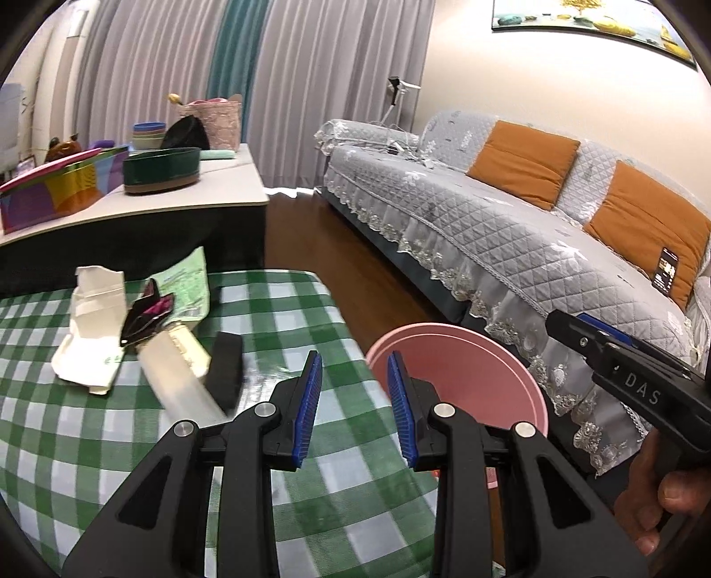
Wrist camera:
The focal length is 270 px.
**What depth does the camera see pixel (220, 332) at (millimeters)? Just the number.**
212

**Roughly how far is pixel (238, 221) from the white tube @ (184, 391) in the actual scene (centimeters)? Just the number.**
22.8

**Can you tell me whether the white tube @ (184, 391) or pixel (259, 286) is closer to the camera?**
white tube @ (184, 391)

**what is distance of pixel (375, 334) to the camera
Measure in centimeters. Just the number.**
77.3

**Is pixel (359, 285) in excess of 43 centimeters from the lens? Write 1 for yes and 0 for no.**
1

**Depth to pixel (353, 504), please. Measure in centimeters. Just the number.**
14.2

